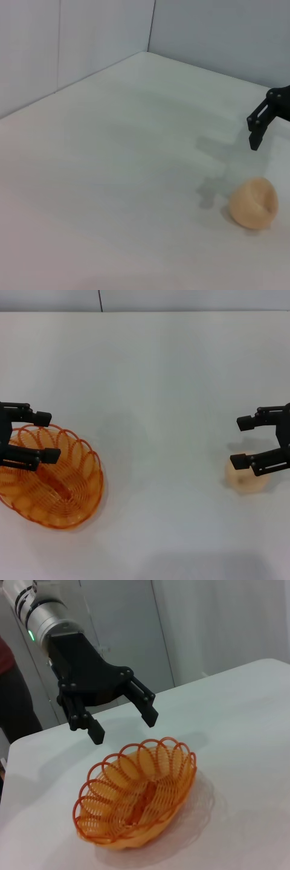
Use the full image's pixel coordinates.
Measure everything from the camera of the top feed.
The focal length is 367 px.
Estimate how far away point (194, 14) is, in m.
0.90
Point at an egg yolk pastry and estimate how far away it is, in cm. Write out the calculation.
Position in the image: (253, 203)
Edge pixels: (237, 222), (273, 186)
Apparent span = sqrt((273 - 237)^2 + (222 - 186)^2) = 51 px
Physical span: about 6.1 cm
Distance = focal length * physical span / apparent span = 367 * 6.1 / 51 = 43.9 cm
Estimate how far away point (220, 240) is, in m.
0.42
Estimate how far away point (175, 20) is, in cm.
92.5
